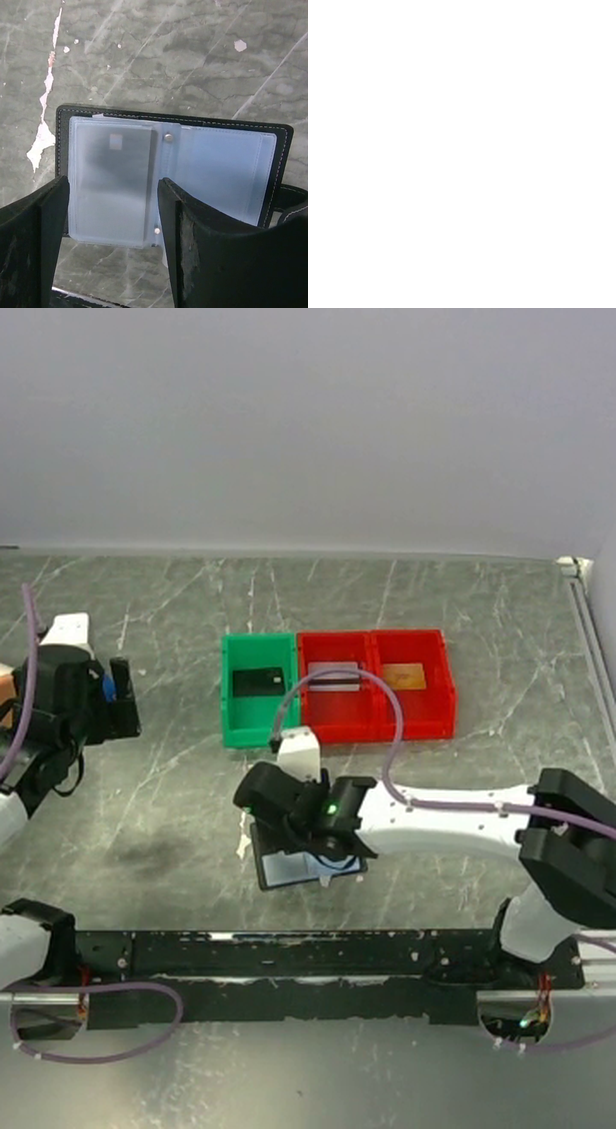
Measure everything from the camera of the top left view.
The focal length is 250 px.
Q1. my fingertips and the card holder near (172, 122), less than 4 in apart? Return JSON.
A1. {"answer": true}

Q2. The grey card near (112, 166) closer than 2.6 in to the fingertips? Return JSON.
A2. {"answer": true}

